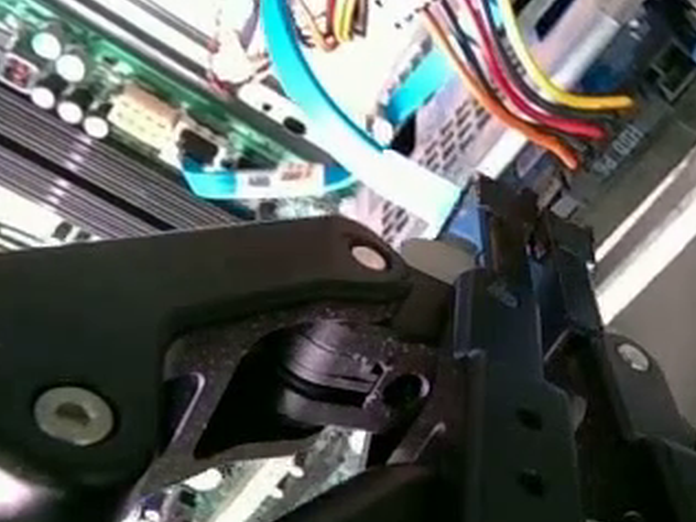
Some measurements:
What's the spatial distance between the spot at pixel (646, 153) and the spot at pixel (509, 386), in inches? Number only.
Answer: 3.5
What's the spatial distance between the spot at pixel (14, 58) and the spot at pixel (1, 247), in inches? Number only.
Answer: 3.2
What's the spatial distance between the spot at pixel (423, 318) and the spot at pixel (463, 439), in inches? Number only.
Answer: 1.3
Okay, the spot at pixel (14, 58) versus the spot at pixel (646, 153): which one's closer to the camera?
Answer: spot at pixel (646, 153)
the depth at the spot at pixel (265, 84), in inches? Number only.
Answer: 12.6
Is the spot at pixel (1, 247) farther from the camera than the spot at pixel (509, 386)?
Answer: yes
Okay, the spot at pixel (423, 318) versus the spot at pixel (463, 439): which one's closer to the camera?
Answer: spot at pixel (463, 439)
